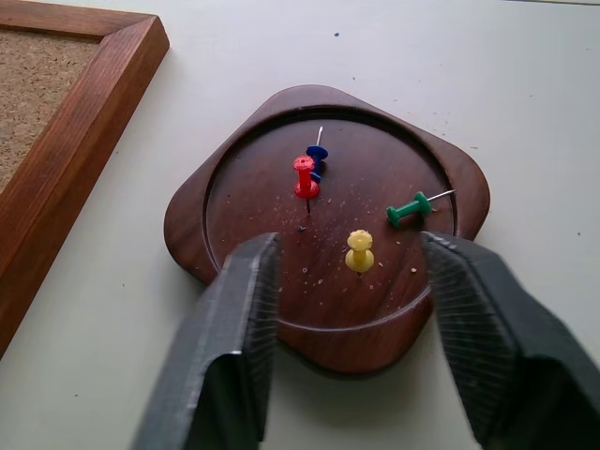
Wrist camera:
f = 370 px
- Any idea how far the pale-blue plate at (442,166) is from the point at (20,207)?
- no pale-blue plate in this image
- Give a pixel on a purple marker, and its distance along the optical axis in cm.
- purple marker not visible
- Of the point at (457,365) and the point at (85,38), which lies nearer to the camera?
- the point at (457,365)
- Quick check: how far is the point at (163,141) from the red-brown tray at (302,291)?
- 9.6 cm
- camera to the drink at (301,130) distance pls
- not in frame
